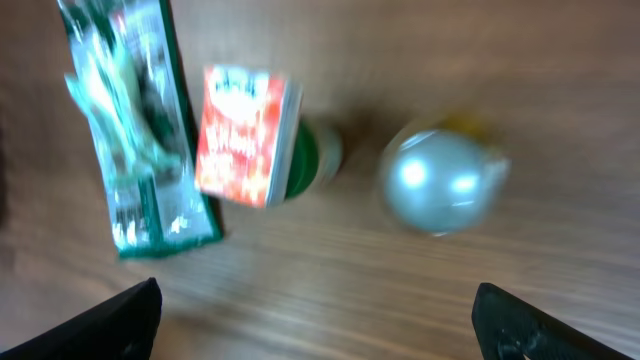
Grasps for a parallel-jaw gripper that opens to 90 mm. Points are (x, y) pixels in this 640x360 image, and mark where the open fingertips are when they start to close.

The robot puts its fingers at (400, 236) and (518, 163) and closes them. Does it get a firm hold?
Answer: Yes

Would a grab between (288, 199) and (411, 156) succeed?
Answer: No

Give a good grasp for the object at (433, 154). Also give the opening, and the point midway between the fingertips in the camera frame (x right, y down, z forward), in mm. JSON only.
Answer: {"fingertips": [[364, 175], [516, 177]], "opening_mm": 55, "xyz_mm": [46, -1, 124]}

